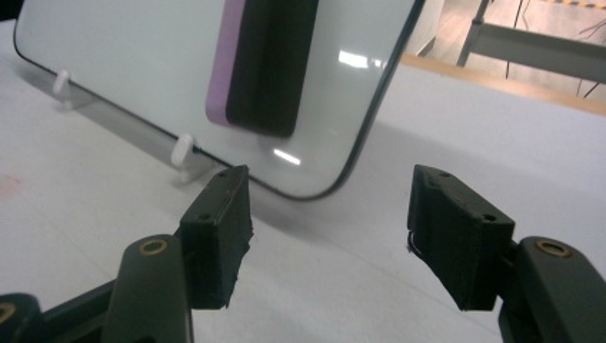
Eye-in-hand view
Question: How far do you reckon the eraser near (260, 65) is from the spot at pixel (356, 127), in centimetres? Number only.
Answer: 6.2

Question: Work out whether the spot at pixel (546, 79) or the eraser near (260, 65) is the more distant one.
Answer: spot at pixel (546, 79)

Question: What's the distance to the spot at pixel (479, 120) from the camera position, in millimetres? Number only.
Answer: 308

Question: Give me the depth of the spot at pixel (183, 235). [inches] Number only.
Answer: 2.8

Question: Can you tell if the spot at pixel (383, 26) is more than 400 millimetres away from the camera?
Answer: No.

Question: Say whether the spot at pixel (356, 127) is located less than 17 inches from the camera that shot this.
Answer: Yes.

